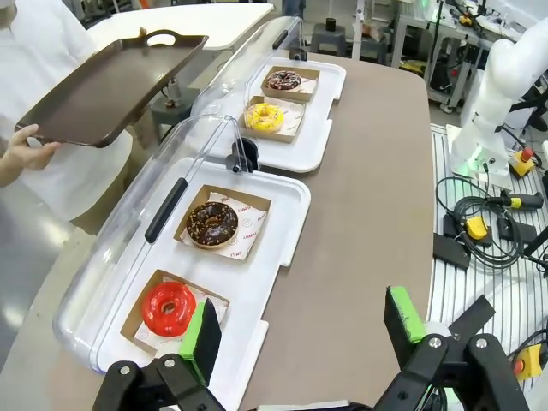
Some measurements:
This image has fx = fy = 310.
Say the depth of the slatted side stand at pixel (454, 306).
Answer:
599 millimeters
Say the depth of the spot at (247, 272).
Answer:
515 millimeters
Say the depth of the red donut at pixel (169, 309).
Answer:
451 millimeters
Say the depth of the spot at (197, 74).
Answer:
2125 millimeters
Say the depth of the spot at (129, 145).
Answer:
804 millimeters
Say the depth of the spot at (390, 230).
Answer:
557 millimeters
